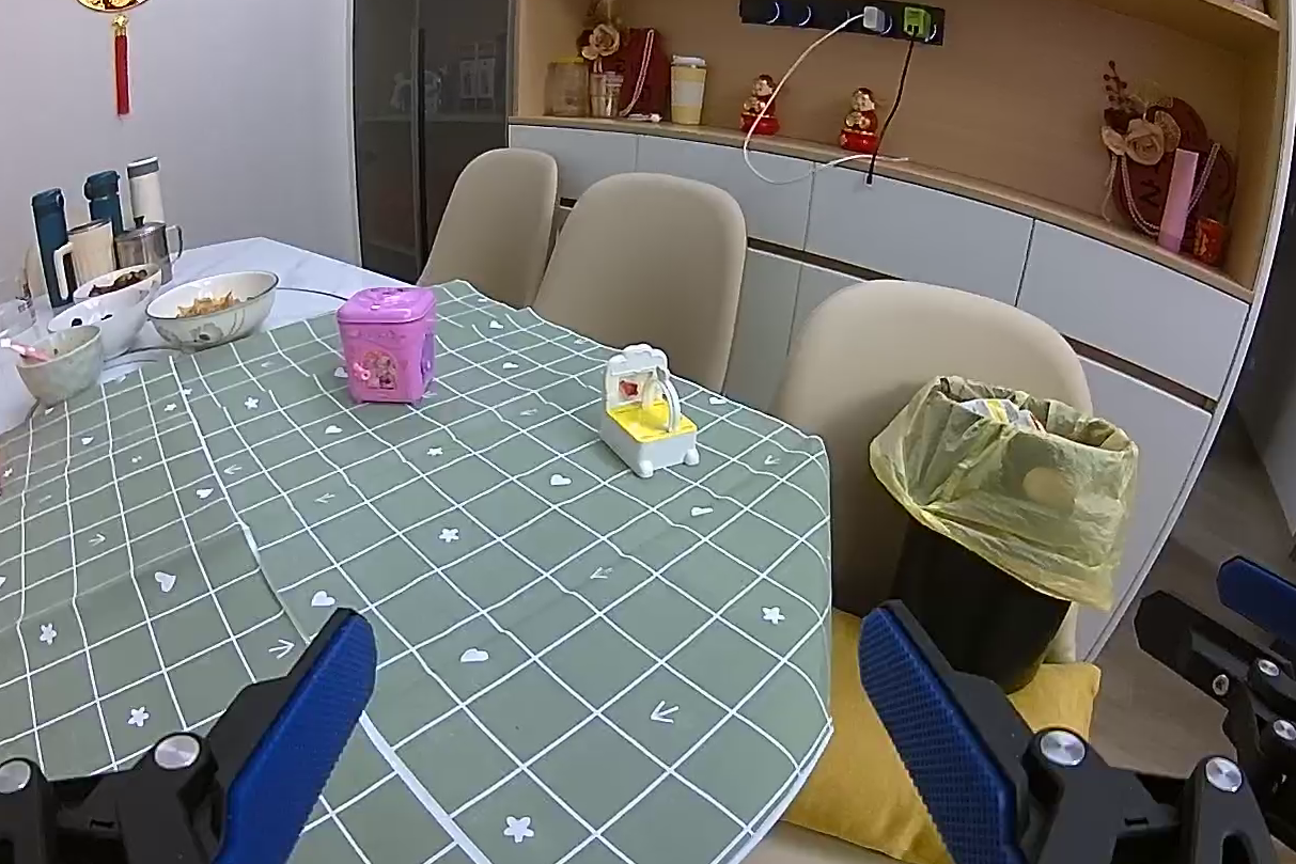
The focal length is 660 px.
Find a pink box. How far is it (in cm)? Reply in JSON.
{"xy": [386, 323], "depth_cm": 53.1}
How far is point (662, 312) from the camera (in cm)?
116.1
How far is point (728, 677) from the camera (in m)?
0.339
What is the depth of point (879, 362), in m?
0.627
